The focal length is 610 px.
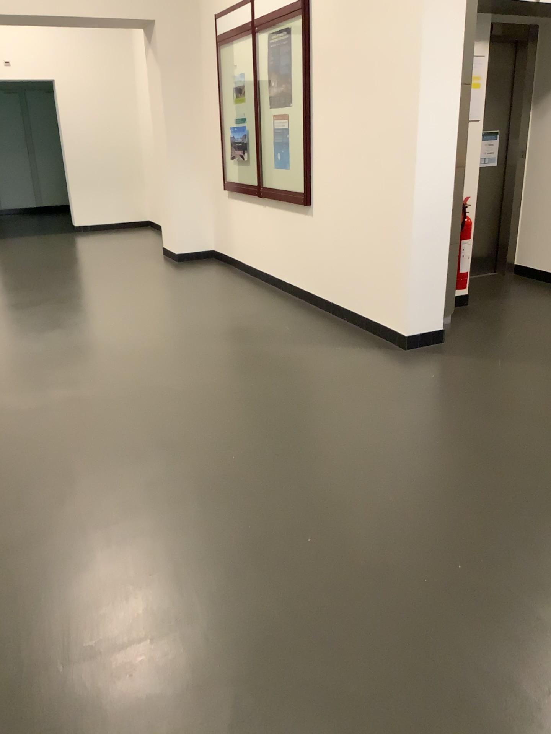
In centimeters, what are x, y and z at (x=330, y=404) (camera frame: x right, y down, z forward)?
(29, 24, 322)

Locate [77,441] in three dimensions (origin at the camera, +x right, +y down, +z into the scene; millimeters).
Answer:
(-933, 392, 2900)

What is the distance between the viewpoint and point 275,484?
2.50 metres

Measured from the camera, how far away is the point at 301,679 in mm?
1604

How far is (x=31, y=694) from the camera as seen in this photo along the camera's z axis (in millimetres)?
1580

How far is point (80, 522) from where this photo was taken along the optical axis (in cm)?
229

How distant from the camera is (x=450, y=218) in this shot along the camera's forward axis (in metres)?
4.15

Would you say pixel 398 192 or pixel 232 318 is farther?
pixel 232 318

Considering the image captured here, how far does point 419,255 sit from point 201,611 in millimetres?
2610

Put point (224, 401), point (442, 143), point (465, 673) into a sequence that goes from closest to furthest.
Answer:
point (465, 673)
point (224, 401)
point (442, 143)

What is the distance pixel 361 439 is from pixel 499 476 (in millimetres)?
631

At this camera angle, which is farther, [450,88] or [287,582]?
[450,88]

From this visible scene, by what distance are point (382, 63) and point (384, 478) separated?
8.48 feet

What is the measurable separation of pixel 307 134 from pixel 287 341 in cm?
167

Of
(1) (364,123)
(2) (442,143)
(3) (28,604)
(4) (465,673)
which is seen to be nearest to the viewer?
(4) (465,673)

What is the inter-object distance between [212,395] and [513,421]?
155 centimetres

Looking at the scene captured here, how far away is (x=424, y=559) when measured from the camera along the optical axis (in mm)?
2039

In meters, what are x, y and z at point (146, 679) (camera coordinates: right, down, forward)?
(-0.34, 0.85, 1.62)

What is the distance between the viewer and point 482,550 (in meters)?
2.07

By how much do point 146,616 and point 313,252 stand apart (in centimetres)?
354

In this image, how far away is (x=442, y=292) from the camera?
13.1 feet

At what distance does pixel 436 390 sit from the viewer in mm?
3354

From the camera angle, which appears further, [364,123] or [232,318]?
[232,318]
